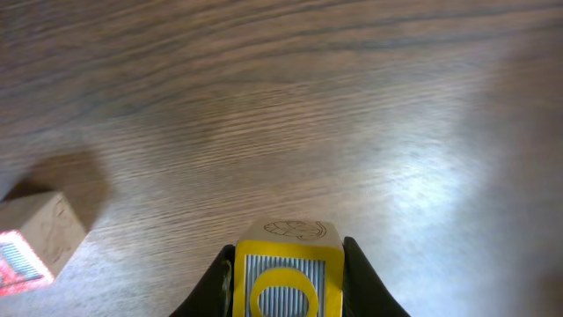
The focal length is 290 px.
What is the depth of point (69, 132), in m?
0.127
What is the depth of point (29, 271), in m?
0.120
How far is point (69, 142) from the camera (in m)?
0.129
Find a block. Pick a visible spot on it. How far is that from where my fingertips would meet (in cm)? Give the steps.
Where the fingertips would meet: at (279, 260), depth ≈ 9.5 cm
Block: at (41, 229), depth ≈ 12.2 cm
Forward = object depth - fingertip depth = 12.2 - 9.5 = 2.7 cm
Right of the fingertips ≈ -10.3 cm
Down from the fingertips ≈ -0.3 cm
Total distance = √(forward² + right² + down²) = √(2.7² + (-10.3)² + (-0.3)²) = 10.7 cm
